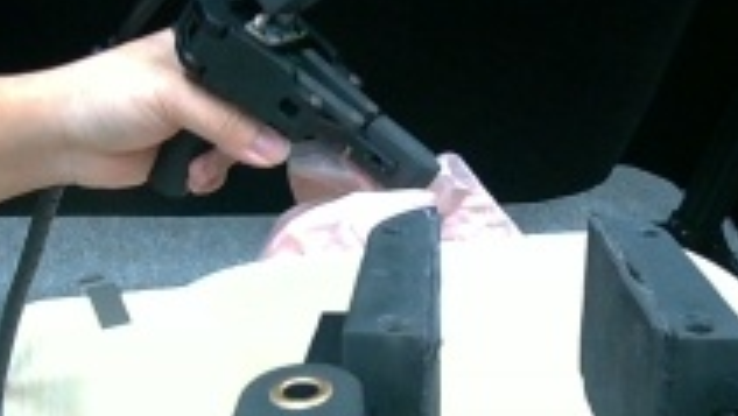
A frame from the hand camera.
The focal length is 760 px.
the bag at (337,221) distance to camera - 35.6cm
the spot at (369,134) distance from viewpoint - 36.3cm
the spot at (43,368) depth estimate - 53.0cm
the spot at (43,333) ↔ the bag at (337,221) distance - 30.2cm
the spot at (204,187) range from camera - 40.6cm
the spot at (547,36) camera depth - 150.6cm
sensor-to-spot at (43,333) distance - 55.4cm
